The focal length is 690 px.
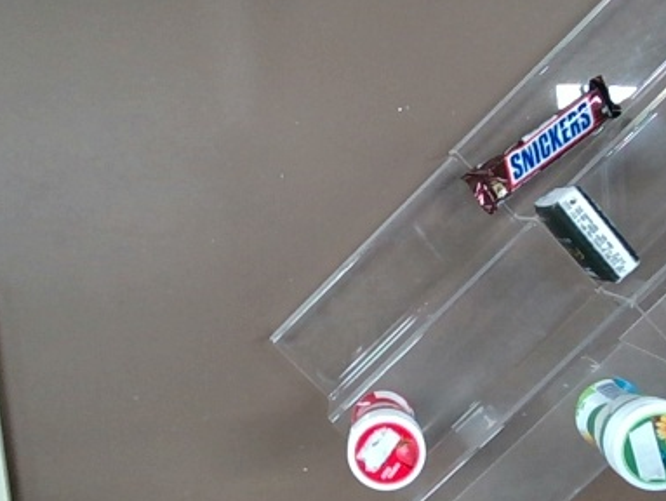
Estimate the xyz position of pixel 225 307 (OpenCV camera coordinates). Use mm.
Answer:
(-97, 51, 626)

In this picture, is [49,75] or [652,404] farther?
[49,75]

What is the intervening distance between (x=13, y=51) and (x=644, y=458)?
0.596 metres

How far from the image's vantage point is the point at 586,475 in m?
0.500

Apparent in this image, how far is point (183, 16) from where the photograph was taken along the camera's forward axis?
0.625 meters

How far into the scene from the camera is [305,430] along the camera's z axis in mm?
622

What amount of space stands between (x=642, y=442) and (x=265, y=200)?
37.6cm

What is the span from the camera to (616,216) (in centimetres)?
60.0

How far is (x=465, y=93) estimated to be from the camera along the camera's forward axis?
2.008 ft

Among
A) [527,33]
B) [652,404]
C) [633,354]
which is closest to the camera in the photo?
[652,404]

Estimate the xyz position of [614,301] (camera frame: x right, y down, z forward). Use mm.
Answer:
(232, 42, 558)

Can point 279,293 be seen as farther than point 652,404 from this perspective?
Yes

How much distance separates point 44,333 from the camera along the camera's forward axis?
2.088 feet

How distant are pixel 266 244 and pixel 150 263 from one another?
0.350 feet

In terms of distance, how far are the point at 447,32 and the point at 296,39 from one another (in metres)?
0.131

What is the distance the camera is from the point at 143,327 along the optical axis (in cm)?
63.1

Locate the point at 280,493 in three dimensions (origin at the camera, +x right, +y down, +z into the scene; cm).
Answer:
(-4.8, 22.4, 62.3)

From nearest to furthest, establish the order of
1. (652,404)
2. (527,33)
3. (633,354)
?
(652,404) < (633,354) < (527,33)

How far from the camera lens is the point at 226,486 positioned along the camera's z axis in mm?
626

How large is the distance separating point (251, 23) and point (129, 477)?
423 millimetres

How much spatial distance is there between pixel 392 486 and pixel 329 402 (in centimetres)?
19.8

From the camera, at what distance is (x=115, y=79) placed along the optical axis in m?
0.629

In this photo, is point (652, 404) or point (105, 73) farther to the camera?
point (105, 73)
